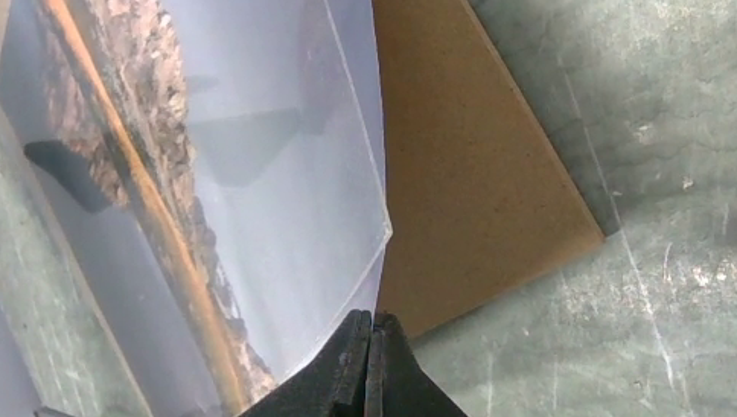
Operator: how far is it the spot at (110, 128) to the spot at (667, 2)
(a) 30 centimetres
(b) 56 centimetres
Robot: (a) 30 centimetres
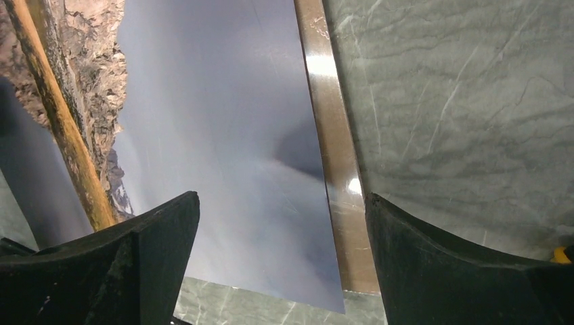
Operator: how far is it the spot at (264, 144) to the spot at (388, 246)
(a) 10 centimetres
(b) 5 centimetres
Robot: (a) 10 centimetres
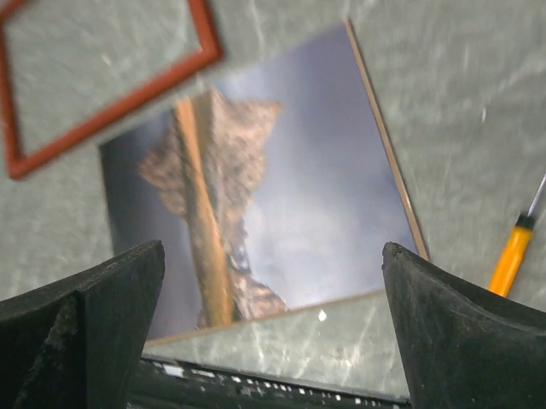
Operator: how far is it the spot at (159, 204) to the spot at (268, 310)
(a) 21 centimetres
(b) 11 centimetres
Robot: (a) 21 centimetres
